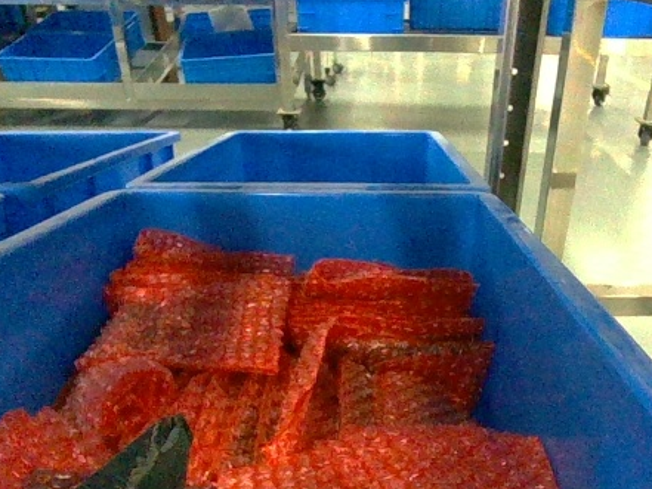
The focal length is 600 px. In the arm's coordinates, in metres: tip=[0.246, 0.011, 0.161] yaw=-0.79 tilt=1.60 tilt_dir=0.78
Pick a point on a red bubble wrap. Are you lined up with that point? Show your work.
Red bubble wrap: pixel (225, 327)
Spot straight below the gripper: below the picture
Gap right in the picture ≈ -0.117 m
Gap up in the picture ≈ 0.291 m
Picture right, in the arm's axes = (cos(yaw), sin(yaw)) = (cos(-0.79), sin(-0.79)) = (0.704, -0.710)
Picture up, in the arm's axes = (-sin(yaw), cos(yaw)) = (0.710, 0.704)
Move = gap right · picture right + gap up · picture up = -0.117 · (0.704, -0.710) + 0.291 · (0.710, 0.704) = (0.124, 0.288) m
Goal = tip + move = (0.246, 0.011) + (0.124, 0.288) = (0.370, 0.299) m
Length of the move = √(0.124² + 0.288²) = 0.314 m
Lined up (within 0.02 m)? 0.314 ≥ 0.02, so no
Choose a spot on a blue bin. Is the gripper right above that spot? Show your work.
Blue bin: pixel (18, 308)
Spot straight below the gripper: below the picture
Gap right in the picture ≈ -0.237 m
Gap up in the picture ≈ 0.250 m
Picture right, in the arm's axes = (cos(yaw), sin(yaw)) = (cos(-0.79), sin(-0.79)) = (0.704, -0.710)
Picture up, in the arm's axes = (-sin(yaw), cos(yaw)) = (0.710, 0.704)
Move = gap right · picture right + gap up · picture up = -0.237 · (0.704, -0.710) + 0.250 · (0.710, 0.704) = (0.011, 0.344) m
Goal = tip + move = (0.246, 0.011) + (0.011, 0.344) = (0.257, 0.355) m
Length of the move = √(0.011² + 0.344²) = 0.344 m
Lined up (within 0.02 m)? 0.344 ≥ 0.02, so no
